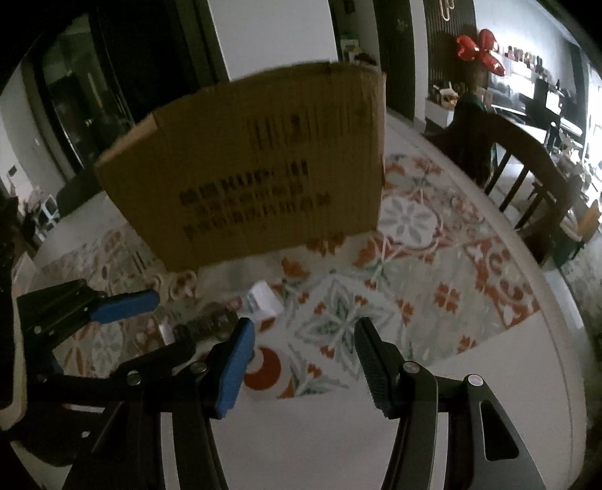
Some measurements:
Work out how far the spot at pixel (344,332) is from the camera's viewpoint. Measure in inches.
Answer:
6.6 inches
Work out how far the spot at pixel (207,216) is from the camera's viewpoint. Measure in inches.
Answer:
7.1 inches
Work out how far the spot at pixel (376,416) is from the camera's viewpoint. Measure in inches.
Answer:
4.9 inches
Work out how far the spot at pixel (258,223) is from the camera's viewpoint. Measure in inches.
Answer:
7.7 inches
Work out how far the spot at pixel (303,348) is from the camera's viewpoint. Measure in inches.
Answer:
6.5 inches
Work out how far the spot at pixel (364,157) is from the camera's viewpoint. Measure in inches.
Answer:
6.1 inches
